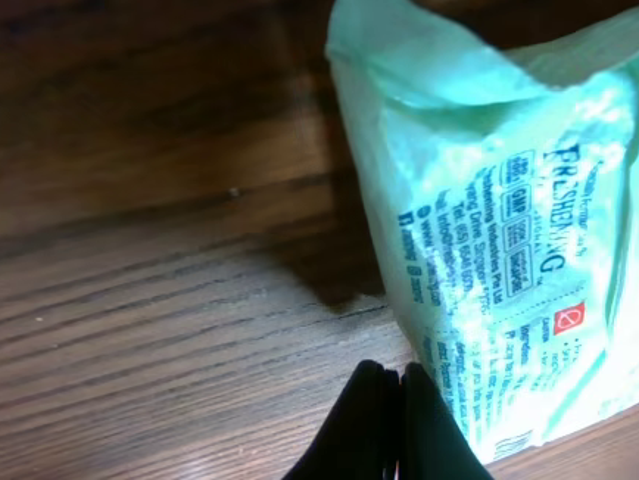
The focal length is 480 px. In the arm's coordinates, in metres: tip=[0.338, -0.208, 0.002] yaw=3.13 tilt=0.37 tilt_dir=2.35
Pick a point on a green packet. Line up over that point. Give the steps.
Green packet: at (608, 170)
Going straight down, the gripper lands at: (370, 337)
Error right in the picture ≈ 0.023 m
Error up in the picture ≈ 0.055 m
Picture right, in the arm's axes = (cos(yaw), sin(yaw)) = (cos(3.13), sin(3.13)) = (-1.000, 0.012)
Picture up, in the arm's axes = (-sin(yaw), cos(yaw)) = (-0.012, -1.000)
Move = error right * picture right + error up * picture up = 0.023 * (-1.000, 0.012) + 0.055 * (-0.012, -1.000) = (-0.024, -0.055) m
Goal = tip + move = (0.338, -0.208) + (-0.024, -0.055) = (0.314, -0.263) m
Length of the move = sqrt((-0.024)^2 + (-0.055)^2) = 0.060 m
Lined up before the move (within 0.02 m)? 0.060 >= 0.02, so no
